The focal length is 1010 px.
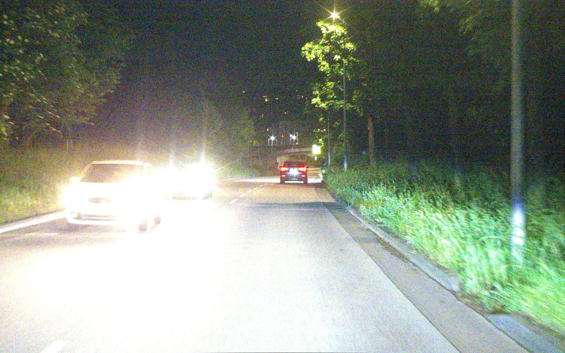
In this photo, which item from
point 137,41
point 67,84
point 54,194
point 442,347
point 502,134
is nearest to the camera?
point 442,347

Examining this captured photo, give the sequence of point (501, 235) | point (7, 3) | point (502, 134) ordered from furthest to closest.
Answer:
point (502, 134) → point (7, 3) → point (501, 235)

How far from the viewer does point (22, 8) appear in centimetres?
2736

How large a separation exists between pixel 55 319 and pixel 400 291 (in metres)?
4.16

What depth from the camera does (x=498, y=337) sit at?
8725mm

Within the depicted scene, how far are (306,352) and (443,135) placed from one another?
229ft

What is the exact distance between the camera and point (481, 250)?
1218cm

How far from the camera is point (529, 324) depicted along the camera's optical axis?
855 centimetres

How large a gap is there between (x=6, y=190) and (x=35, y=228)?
1.06m

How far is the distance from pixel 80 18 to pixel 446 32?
36.4ft

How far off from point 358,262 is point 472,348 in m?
7.04

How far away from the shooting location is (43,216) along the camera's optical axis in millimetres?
23117

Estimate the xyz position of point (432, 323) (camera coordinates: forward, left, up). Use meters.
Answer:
(9.60, -1.44, -1.42)

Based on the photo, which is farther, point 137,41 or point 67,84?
point 137,41

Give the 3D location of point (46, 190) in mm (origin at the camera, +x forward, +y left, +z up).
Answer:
(25382, 5880, -435)

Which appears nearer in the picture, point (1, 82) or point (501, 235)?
point (501, 235)

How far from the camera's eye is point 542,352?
7.73 metres

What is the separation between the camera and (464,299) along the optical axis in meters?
11.0

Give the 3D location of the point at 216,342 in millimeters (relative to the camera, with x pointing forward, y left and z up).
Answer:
(8406, 536, -1407)

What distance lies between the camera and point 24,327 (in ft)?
30.0

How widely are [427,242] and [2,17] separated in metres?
16.2

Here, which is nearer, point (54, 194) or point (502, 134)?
point (54, 194)

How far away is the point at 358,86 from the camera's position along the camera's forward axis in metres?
51.3
